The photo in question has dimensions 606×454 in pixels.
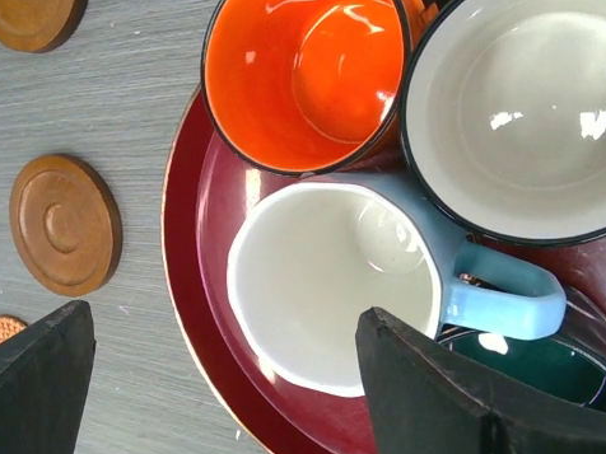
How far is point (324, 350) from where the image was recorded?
21.9cm

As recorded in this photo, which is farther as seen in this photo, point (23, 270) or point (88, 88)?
point (23, 270)

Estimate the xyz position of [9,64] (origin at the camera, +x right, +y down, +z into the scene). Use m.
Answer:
(-0.225, -0.125, 0.401)

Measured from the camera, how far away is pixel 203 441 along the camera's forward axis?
397 millimetres

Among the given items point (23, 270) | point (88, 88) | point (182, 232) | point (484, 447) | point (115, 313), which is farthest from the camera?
point (23, 270)

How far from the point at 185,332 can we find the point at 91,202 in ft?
0.39

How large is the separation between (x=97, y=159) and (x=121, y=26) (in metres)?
0.09

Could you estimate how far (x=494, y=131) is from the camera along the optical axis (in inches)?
10.55

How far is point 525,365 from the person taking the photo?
0.927 ft

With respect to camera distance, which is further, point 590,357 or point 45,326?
point 590,357

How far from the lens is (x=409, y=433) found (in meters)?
0.11

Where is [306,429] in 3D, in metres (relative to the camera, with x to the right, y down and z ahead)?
(0.001, 0.131, 0.353)

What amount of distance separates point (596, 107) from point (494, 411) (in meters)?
0.21

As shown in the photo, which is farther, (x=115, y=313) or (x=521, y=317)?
(x=115, y=313)

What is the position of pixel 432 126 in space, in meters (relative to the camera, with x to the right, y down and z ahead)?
(0.044, -0.035, 0.202)

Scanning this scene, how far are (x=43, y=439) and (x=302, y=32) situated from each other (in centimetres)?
23.8

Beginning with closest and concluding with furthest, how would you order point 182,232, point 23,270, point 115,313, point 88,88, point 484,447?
point 484,447 → point 182,232 → point 88,88 → point 115,313 → point 23,270

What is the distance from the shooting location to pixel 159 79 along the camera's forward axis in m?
0.35

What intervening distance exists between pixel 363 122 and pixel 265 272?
0.12m

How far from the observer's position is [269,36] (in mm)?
263

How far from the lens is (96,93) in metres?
0.37

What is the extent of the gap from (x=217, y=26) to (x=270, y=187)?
0.392 feet

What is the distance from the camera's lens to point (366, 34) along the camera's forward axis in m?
0.29
